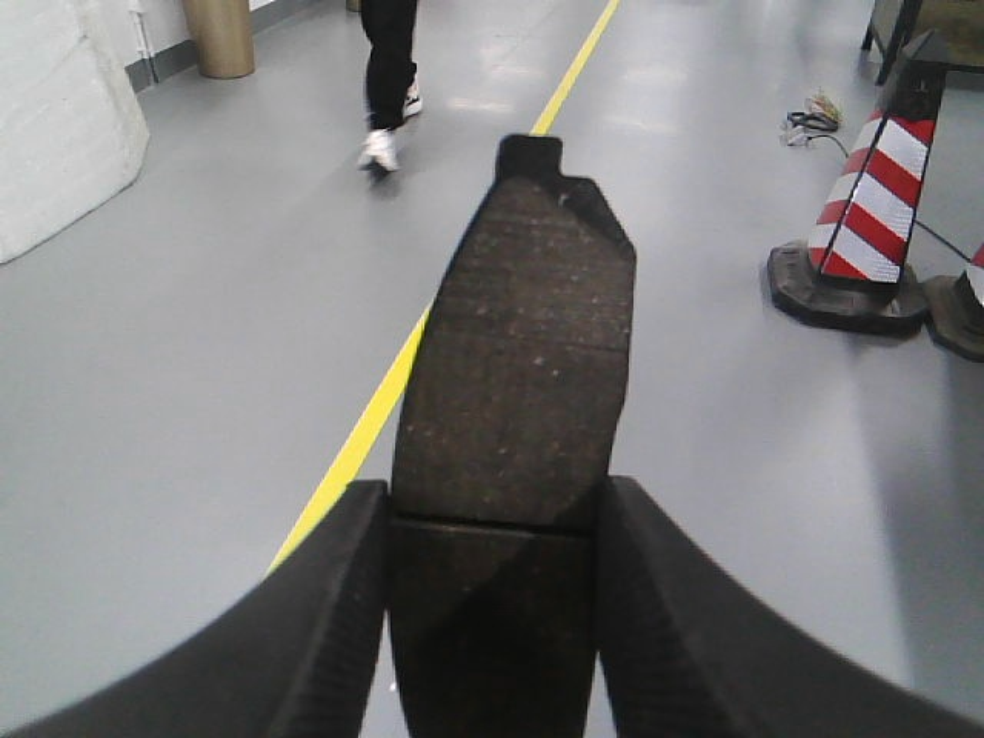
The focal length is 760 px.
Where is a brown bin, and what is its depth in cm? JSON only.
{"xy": [220, 29], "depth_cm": 330.1}
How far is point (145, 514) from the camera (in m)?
1.39
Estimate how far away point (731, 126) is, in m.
3.06
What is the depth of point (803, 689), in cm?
7.0
